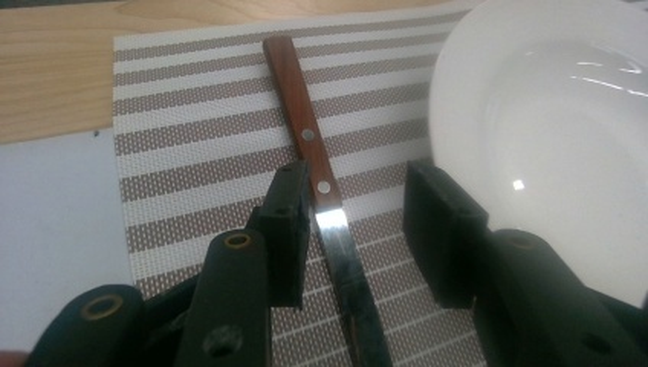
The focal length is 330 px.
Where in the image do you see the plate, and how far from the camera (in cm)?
[550,138], 18.8 cm

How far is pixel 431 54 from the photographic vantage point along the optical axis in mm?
206

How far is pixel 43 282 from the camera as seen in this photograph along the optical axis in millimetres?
128

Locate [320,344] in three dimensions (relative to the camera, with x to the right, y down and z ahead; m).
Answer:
(-0.001, 0.067, 0.136)

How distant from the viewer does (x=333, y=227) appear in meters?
0.153

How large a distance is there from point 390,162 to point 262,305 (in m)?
0.128

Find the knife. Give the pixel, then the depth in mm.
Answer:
(329,222), 153 mm

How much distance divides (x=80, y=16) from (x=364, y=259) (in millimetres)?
213

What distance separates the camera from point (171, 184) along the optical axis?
14.9 centimetres

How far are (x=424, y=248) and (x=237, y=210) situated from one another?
0.089m

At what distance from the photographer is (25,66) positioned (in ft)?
0.569

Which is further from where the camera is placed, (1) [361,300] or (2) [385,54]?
(2) [385,54]

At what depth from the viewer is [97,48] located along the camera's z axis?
184mm

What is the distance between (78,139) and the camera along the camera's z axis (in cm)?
15.0

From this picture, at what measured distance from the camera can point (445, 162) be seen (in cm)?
13.7

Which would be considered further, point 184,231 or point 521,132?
point 521,132

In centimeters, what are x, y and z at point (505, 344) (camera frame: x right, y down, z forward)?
(3.4, 3.0, 6.1)

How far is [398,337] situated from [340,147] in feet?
0.302

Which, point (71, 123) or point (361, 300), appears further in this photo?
point (71, 123)
